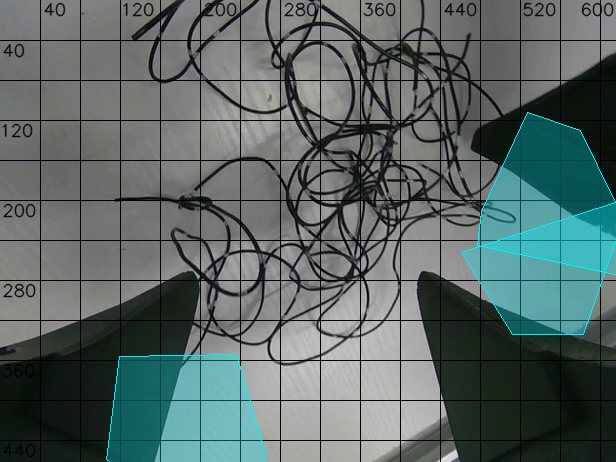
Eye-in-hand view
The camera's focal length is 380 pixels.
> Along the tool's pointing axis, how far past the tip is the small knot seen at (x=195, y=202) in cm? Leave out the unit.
4.4
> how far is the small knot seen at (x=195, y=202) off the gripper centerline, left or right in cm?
left 4.6
